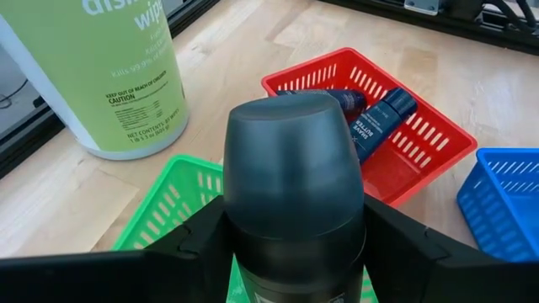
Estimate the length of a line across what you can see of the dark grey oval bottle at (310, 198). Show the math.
True size ≈ 4.2 cm
Edges: (225, 205), (363, 194)
Size in pixels = √((363 − 225)² + (205 − 194)²) = 138 px
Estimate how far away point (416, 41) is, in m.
0.444
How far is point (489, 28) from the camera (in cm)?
43.1
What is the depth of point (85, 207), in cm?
23.2
